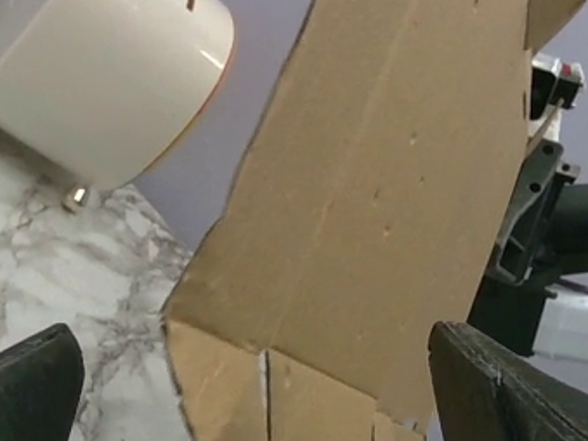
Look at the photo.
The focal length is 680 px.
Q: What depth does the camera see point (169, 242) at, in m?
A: 0.850 m from the camera.
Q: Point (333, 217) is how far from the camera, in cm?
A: The camera is 18.5 cm from point (333, 217).
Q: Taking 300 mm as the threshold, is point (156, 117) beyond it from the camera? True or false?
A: True.
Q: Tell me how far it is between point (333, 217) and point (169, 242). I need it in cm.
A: My estimate is 68.7 cm.
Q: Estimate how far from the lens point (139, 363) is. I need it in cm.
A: It's about 61.4 cm away.
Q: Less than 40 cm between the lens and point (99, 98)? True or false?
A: False.
